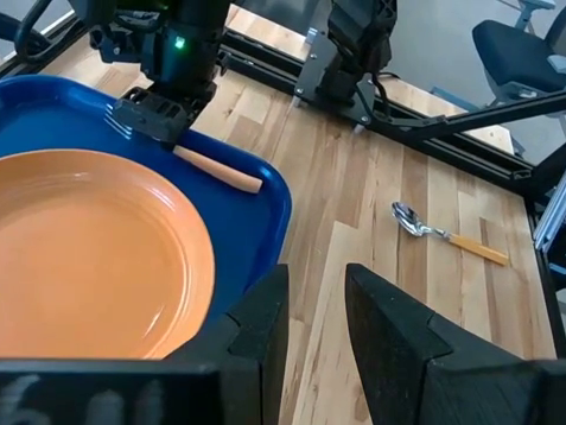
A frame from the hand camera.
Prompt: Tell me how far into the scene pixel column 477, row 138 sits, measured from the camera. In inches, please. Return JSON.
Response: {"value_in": 27.6}

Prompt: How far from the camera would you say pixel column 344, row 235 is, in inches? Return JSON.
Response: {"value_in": 19.0}

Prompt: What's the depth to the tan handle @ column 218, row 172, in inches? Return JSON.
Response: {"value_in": 18.3}

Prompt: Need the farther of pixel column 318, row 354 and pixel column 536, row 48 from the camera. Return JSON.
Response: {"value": "pixel column 536, row 48"}

